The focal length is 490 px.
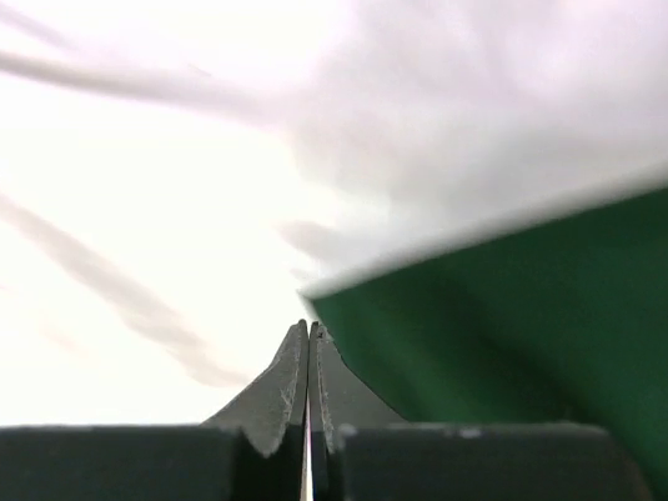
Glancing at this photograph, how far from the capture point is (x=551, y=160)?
17.0 cm

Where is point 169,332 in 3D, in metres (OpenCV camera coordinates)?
(-0.080, 0.040, 0.232)

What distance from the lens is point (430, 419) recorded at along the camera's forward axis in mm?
191

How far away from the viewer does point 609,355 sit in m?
0.17

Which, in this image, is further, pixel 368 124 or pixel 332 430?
pixel 368 124

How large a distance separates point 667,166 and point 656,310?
0.153 feet

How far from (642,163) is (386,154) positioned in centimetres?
8.5

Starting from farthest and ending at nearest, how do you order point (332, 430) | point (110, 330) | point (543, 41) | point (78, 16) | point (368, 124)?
point (110, 330) > point (78, 16) > point (368, 124) > point (543, 41) > point (332, 430)

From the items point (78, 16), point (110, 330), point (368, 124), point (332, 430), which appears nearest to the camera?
point (332, 430)

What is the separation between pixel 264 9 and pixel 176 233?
0.10 meters

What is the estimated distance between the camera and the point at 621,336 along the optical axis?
0.17 metres

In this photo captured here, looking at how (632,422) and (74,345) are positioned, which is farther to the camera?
(74,345)

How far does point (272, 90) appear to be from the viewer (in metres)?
0.19

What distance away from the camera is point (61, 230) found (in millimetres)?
239

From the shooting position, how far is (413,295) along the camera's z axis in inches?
7.55

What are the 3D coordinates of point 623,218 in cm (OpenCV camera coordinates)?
(9.5, -1.1, 16.3)

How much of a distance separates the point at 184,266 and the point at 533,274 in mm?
147

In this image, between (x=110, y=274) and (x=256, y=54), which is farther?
(x=110, y=274)

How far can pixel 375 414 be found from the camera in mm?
82

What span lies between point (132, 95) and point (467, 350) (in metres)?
0.18

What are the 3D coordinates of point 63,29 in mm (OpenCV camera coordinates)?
(-122, -99, 217)

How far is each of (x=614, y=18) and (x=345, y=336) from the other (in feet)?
0.47

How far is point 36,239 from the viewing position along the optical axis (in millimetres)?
245
